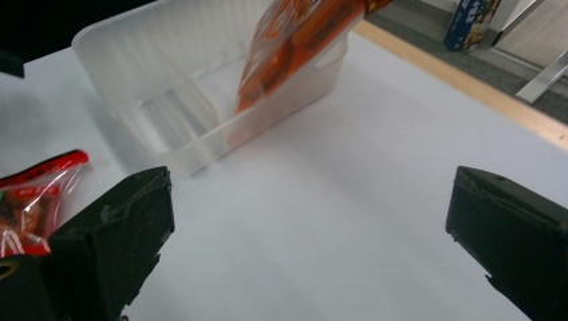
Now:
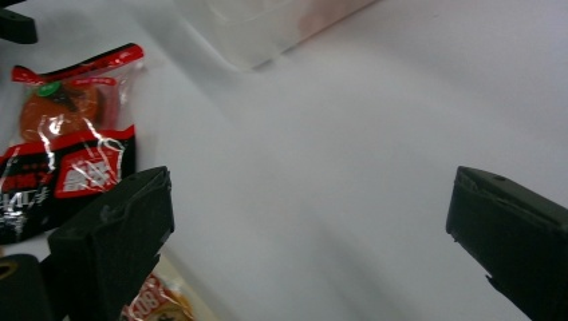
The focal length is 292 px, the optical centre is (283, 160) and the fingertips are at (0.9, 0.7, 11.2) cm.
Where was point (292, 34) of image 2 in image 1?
[223, 146]
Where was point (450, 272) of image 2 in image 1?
out of view
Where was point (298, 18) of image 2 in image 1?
[226, 136]
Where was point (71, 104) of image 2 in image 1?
[13, 217]
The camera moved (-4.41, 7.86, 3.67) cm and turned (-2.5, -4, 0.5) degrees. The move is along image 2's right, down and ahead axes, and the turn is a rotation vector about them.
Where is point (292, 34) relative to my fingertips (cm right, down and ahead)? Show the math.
In image 1: (223, 146)
Lens distortion: small
Without the rotation = (223, 146) rotated by (2.5, 4, -0.5) degrees = (244, 134)
Parallax in y = 134 - 34 = 100 px
Pixels from centre = 134 - 160 = -26 px
Depth = (focal length × move down - pixels from centre × move ahead) / parallax = (292 × 7.86 - (-26) × 3.67) / 100 = (2295.12 - (-95.42)) / 100 = 2390.54 / 100 = 23.9 cm
Right of the camera = (x - centre x) × depth / focal length = (292 - 283) × 23.9 / 292 = 0.7 cm
Down from the camera = (y - centre y) × depth / focal length = (34 - 160) × 23.9 / 292 = -10.3 cm
From the fingertips = (right, down, depth) - fingertips = (0.7, -10.3, 23.9) - (0.9, 0.7, 11.2) = (-0.2, -11.0, 12.7) cm
Between the fingers? no
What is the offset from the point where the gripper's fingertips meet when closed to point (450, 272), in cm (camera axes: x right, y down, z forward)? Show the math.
In image 1: out of view, so can't triangulate
Depth by eye ≈ 14.8 cm
Right of the camera = (x - centre x) × depth / focal length = (450 - 283) × 14.8 / 292 = 8.5 cm
Down from the camera = (y - centre y) × depth / focal length = (272 - 160) × 14.8 / 292 = 5.7 cm
From the fingertips = (right, down, depth) - fingertips = (8.5, 5.7, 14.8) - (0.9, 0.7, 11.2) = (7.6, 5.0, 3.6) cm
Between the fingers? no
